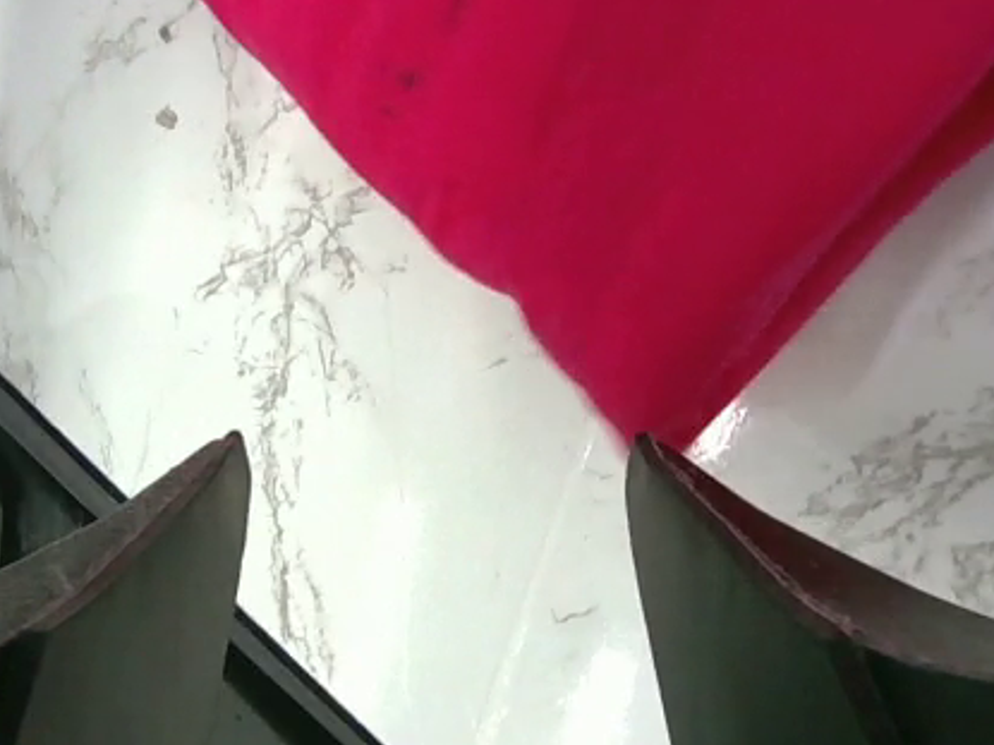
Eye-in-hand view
the crimson shirt @ 645,44 left/right of gripper:
right
jaw tips to the crimson shirt @ 645,44 forward along the tool axis:
5.5 centimetres
